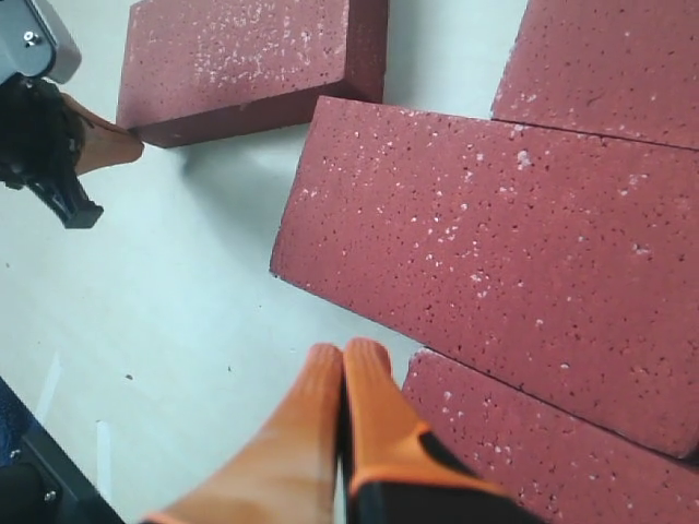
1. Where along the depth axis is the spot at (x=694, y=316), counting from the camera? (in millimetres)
210 millimetres
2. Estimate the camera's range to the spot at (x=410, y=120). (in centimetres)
29.5 centimetres
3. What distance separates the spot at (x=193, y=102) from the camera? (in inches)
15.9 inches
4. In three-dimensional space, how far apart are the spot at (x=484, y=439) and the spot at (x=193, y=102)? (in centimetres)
30.6 centimetres
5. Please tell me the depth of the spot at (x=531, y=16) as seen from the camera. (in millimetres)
265 millimetres
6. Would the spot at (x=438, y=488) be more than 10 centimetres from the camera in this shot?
no
